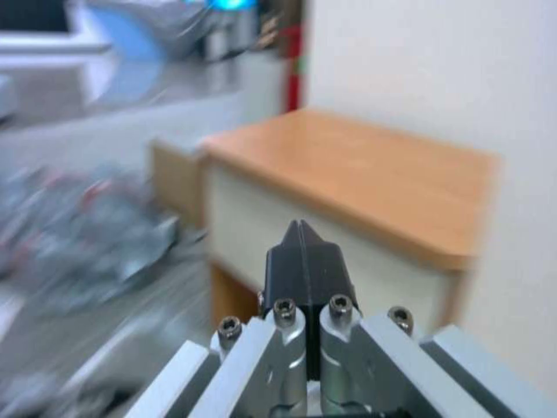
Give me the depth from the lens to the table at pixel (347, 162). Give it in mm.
The table at pixel (347, 162) sits about 418 millimeters away.
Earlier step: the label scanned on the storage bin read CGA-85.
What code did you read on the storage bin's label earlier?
It read CGA-85.
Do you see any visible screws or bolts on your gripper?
Yes, there are several metal screw heads visible on the gripper.
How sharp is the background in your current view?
The background is noticeably blurry, while the gripper is much clearer.
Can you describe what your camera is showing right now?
My closed gripper points toward a piece of furniture with a wood-toned top and pale side panels, standing near a white wall. To the left there is a heap of crumpled, clear plastic-like material. Behind it is a light surface with various blurry items on it.
